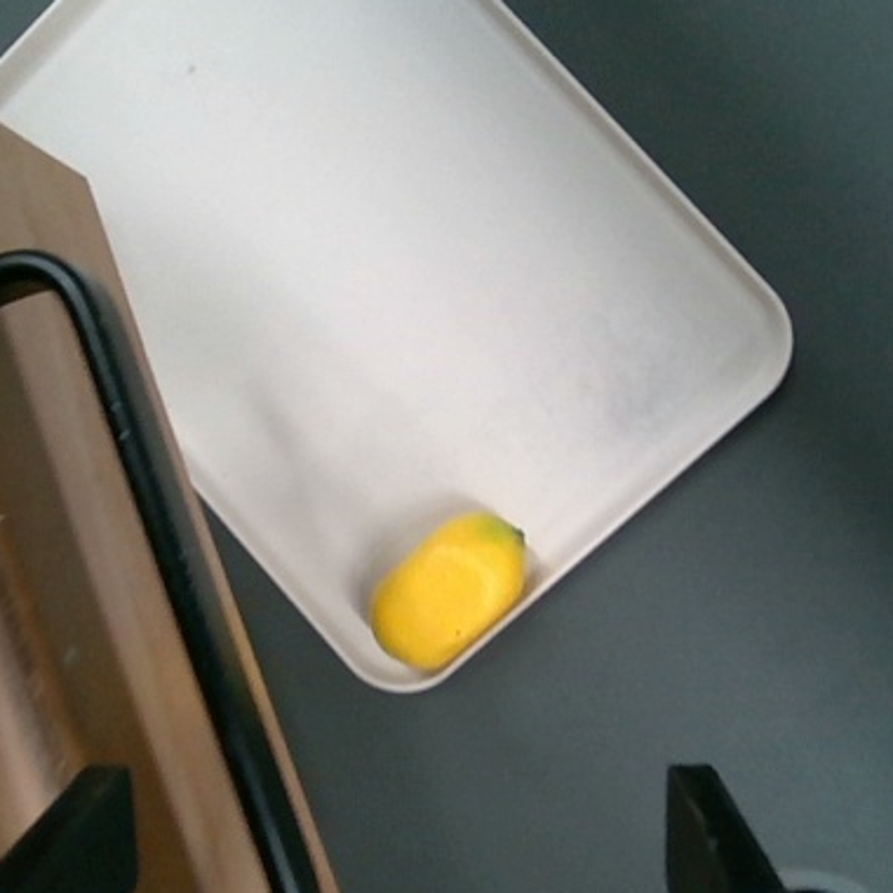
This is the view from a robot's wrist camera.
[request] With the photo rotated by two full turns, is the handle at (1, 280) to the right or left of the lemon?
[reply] left
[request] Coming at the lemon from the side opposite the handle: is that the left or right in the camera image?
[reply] right
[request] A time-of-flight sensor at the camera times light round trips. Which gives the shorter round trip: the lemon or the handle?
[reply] the handle
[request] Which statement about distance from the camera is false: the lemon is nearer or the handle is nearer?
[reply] the lemon is nearer
